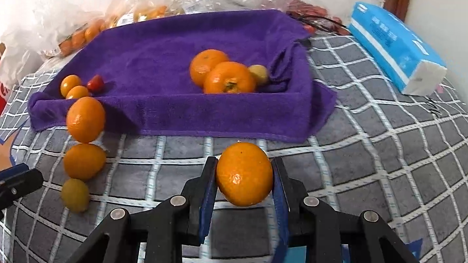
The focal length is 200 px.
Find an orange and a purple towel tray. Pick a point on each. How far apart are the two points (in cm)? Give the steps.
Orange: pixel (244, 174), depth ≈ 9.5 cm
Purple towel tray: pixel (175, 53), depth ≈ 26.2 cm
Difference across the image ≈ 14.7 cm
Depth difference = 26.2 − 9.5 = 16.7 cm
Total distance = √(difference across the image² + depth difference²) = √(14.7² + 16.7²) = 22.2 cm
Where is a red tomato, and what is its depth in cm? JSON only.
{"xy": [95, 83], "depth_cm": 19.7}
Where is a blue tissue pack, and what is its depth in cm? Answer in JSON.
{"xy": [398, 49], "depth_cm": 18.0}
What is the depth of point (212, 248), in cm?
10.1
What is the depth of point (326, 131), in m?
0.158
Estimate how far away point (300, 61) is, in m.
0.179
